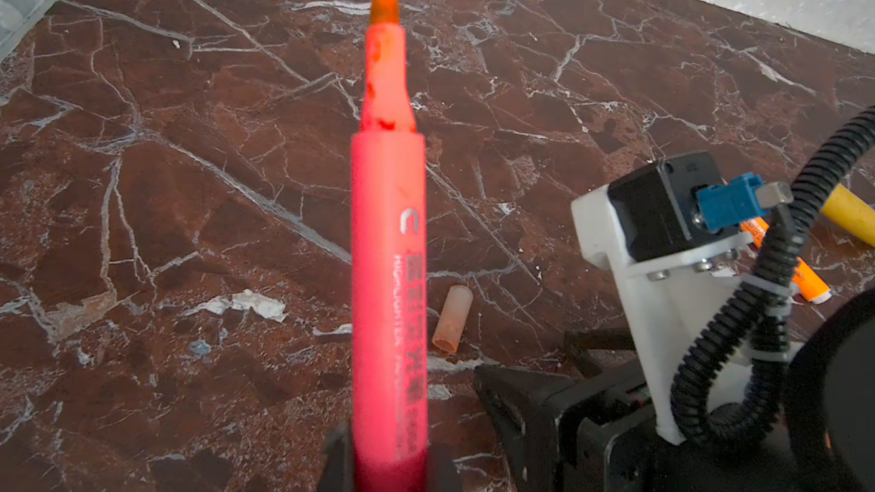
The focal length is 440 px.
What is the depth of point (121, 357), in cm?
23.3
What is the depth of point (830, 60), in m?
0.525
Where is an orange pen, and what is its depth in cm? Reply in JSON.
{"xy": [816, 293], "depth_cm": 32.8}
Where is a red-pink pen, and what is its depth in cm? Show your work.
Pixel: (388, 145)
Endpoints: (351, 303), (424, 302)
Size in pixels = √((424 - 351)² + (303 - 302)²) = 73 px
Physical size ≈ 1.3 cm
Distance = focal length × physical size / size in pixels = 440 × 1.3 / 73 = 7.8 cm
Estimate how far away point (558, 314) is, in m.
0.293
